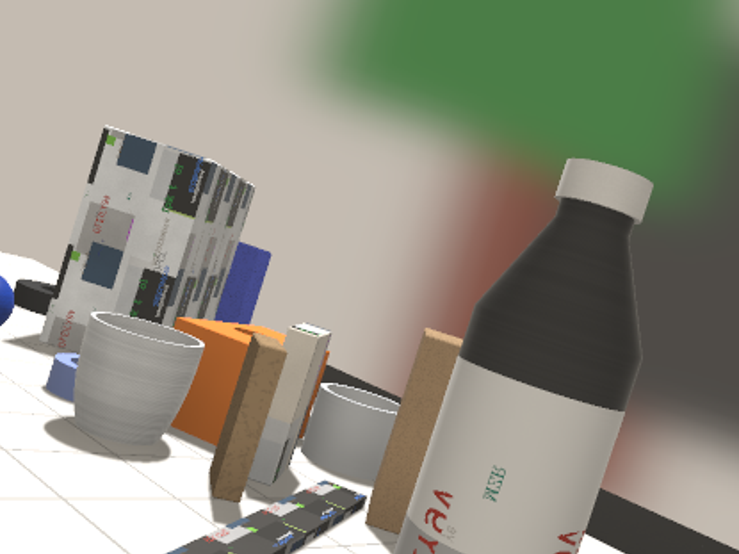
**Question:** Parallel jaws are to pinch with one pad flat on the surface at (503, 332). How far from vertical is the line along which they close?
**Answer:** About 90°.

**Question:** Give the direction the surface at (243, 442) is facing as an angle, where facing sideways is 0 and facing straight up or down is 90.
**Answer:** About 0°.

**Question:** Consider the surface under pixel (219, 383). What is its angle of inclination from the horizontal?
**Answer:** About 90°.

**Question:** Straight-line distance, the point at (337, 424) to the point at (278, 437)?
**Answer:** About 8 cm.

